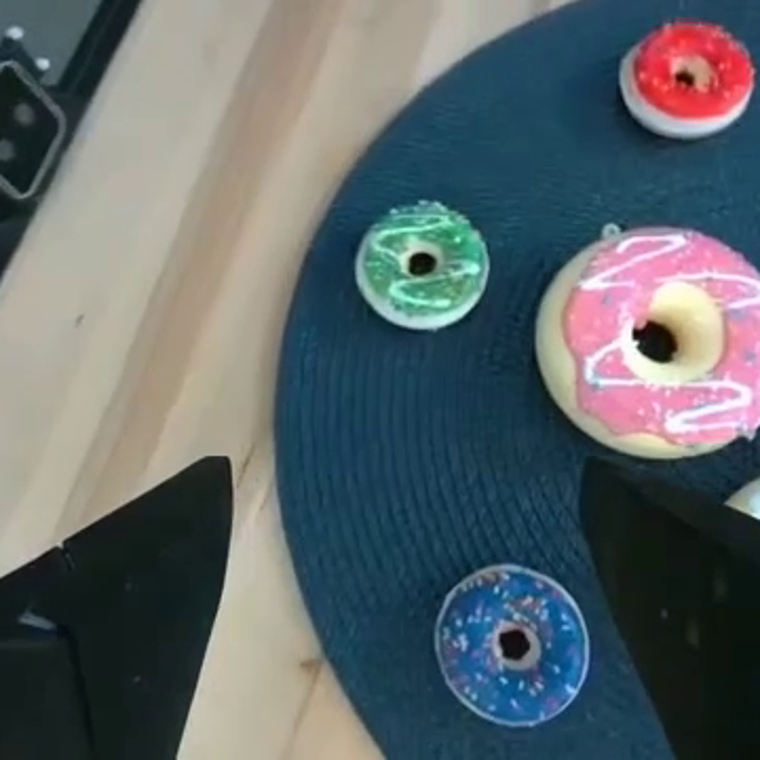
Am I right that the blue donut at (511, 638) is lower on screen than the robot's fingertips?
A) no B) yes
B
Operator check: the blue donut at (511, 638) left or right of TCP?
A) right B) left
A
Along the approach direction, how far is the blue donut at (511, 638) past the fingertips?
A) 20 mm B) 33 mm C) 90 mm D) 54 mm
C
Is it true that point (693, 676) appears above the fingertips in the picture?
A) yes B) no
B
